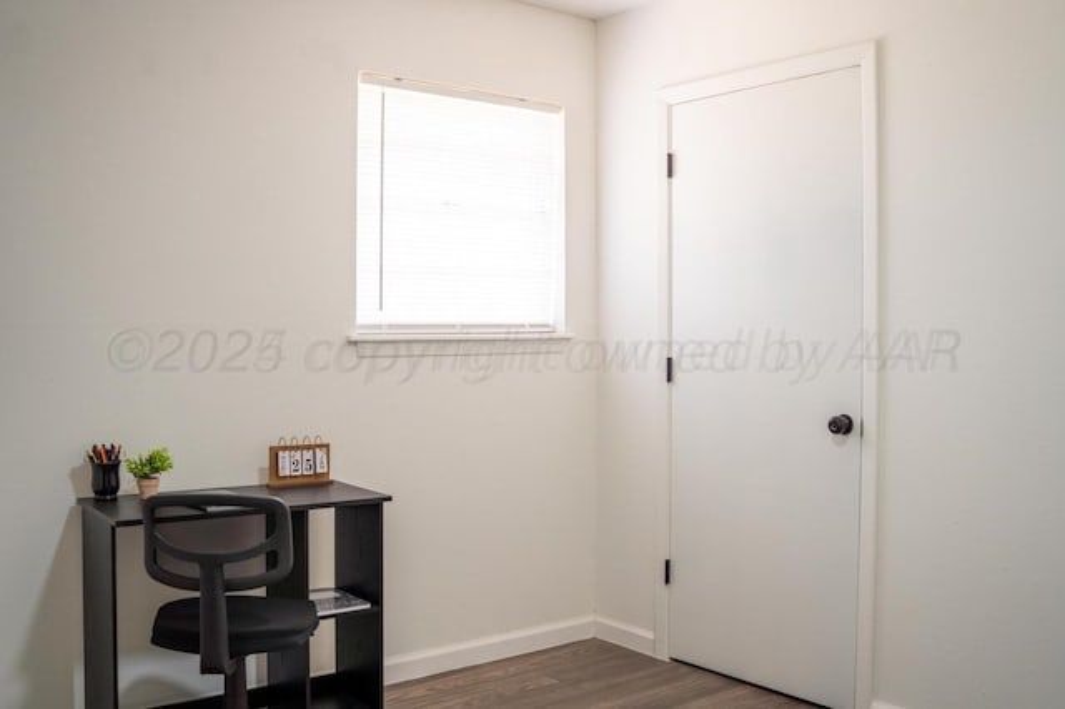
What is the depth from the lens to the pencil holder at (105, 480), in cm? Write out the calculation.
Edge pixels: (105, 463), (105, 499)
Actual size across the line of sight ≈ 11.1 cm
Size in the image = 499 − 463 = 36 px
Focal length ≈ 1020 px
Distance = focal length × actual size / size in the image = 1020 × 11.1 / 36 = 314.5 cm
